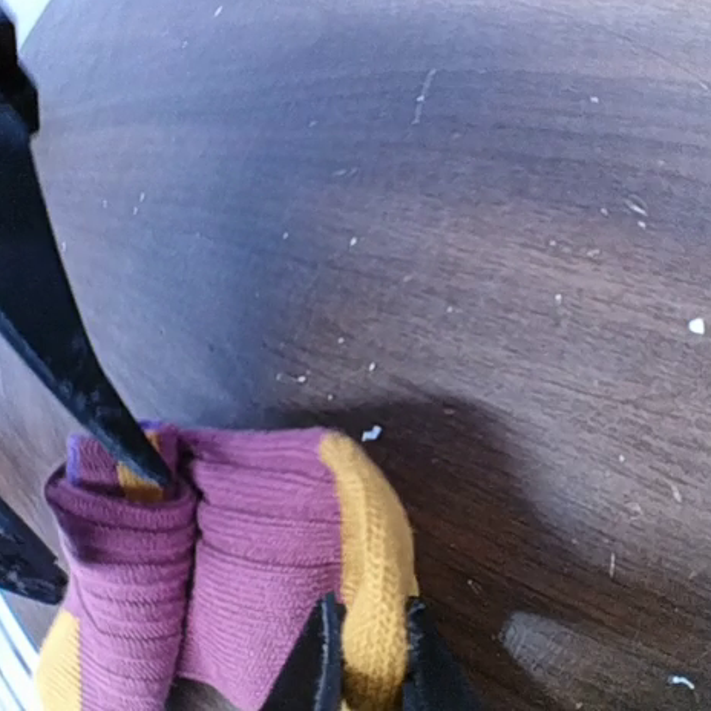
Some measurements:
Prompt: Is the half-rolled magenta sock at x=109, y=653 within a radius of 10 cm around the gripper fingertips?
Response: yep

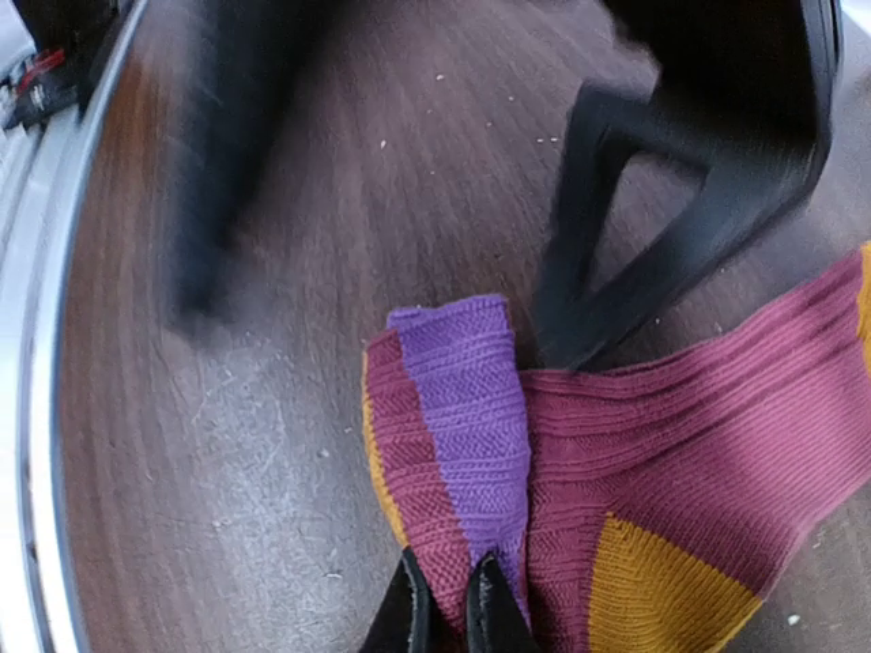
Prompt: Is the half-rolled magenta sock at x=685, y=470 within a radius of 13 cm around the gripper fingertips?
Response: yep

